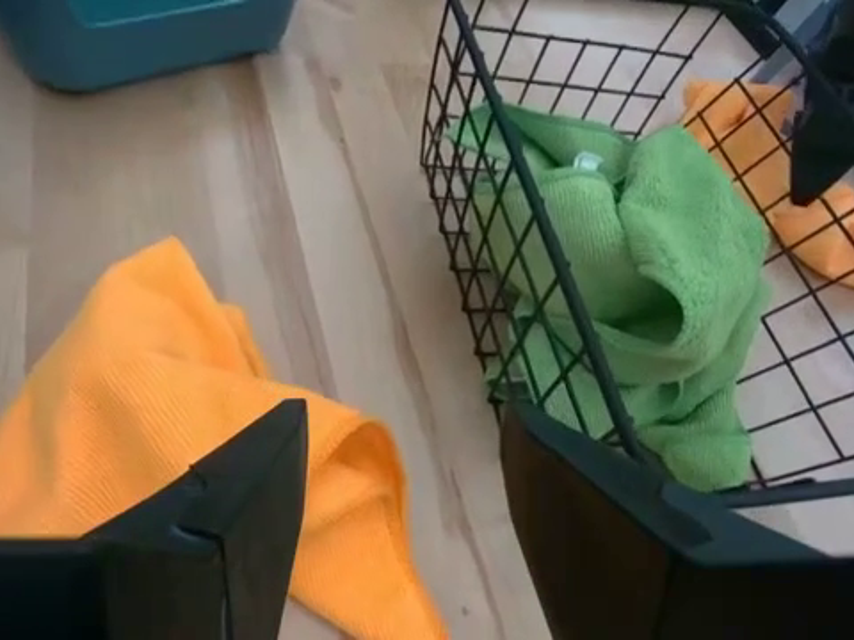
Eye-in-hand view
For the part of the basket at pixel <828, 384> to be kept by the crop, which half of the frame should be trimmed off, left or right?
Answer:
Left.
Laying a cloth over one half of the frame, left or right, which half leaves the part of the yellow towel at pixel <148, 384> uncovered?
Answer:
Right.
